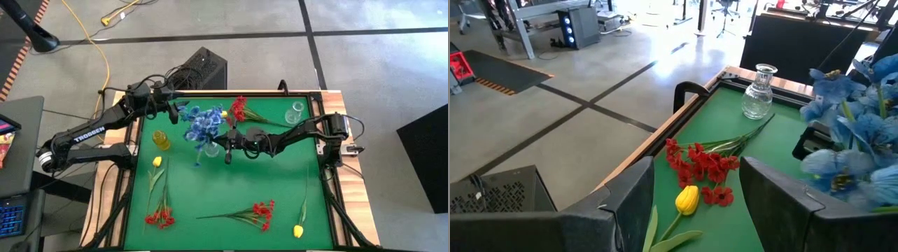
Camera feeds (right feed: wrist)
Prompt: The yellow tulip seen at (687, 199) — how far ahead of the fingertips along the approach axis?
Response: Around 21.2 cm forward.

